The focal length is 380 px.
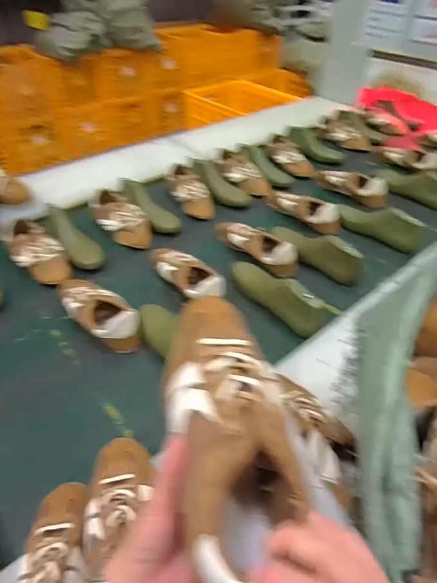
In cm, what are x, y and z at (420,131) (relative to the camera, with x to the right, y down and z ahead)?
(93.8, -74.1, 178.5)

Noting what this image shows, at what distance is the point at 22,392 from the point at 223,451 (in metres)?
0.568

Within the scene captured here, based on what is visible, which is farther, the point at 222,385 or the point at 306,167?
the point at 306,167

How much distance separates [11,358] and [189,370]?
580 mm

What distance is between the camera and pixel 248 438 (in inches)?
10.56

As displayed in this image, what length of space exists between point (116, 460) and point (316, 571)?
406 mm

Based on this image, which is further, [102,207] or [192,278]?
[102,207]

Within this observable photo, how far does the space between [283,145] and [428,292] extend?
1210 mm

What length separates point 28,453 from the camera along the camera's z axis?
0.630m

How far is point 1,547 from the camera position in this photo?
530mm

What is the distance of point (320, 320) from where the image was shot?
80.9 centimetres

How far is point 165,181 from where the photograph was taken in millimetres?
1327

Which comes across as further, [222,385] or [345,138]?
[345,138]

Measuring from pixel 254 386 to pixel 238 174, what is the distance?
1116mm

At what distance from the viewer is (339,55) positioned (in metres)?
1.875

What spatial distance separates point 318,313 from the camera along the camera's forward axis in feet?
2.655

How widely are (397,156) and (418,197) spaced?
0.970 feet

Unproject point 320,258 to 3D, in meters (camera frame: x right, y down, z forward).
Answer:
(0.264, -0.086, 0.994)

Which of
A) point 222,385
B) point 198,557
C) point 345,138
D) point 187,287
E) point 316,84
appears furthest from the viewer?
point 316,84

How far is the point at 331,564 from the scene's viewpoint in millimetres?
205

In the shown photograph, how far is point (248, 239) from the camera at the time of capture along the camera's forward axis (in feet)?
3.332

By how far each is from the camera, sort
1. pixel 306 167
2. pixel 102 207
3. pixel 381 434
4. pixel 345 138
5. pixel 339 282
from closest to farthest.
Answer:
1. pixel 381 434
2. pixel 339 282
3. pixel 102 207
4. pixel 306 167
5. pixel 345 138

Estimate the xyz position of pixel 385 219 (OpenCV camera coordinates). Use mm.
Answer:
(471, -202, 1083)
